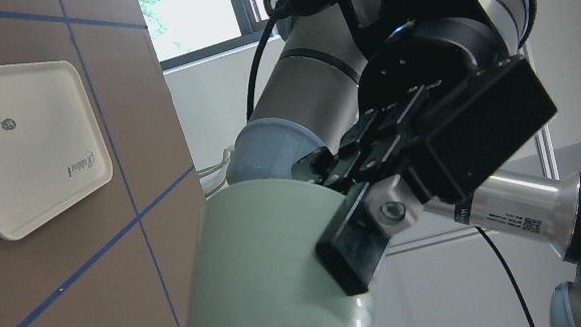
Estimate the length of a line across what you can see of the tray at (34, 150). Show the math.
Physical span: about 22.5 cm
Edges: (1, 65), (57, 214)
Span in pixels = sqrt((57 - 1)^2 + (214 - 65)^2) = 159 px
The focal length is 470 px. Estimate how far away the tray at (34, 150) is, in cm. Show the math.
Depth = focal length * physical span / span in pixels = 470 * 22.5 / 159 = 66.5 cm
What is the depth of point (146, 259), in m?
0.909
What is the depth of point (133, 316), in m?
0.811
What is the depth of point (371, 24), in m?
0.290
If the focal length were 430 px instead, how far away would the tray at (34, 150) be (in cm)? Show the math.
Depth = focal length * physical span / span in pixels = 430 * 22.5 / 159 = 60.8 cm
